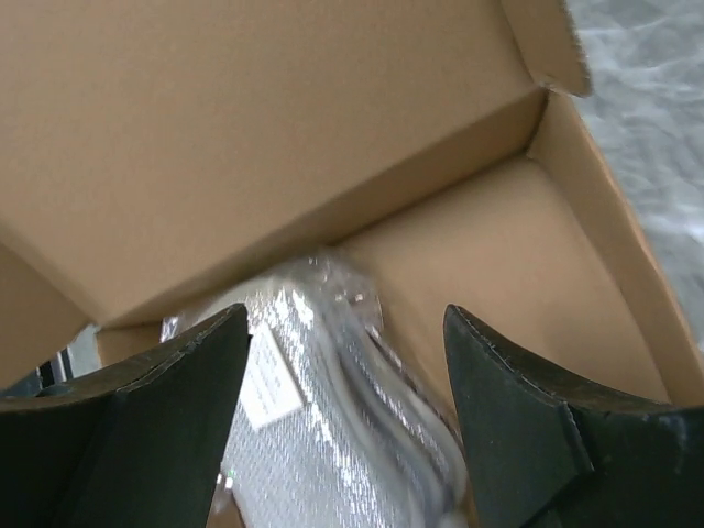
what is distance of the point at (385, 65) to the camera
156 millimetres
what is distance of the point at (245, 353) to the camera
143 millimetres
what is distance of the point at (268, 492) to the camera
192 millimetres
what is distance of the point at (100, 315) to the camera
236 millimetres
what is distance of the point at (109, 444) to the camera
67 millimetres
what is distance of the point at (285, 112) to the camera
168 millimetres
